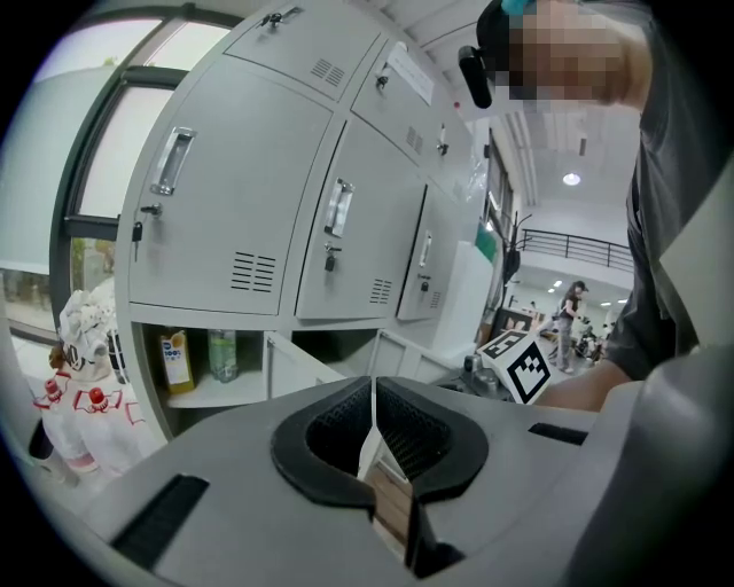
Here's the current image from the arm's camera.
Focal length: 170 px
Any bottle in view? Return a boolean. true
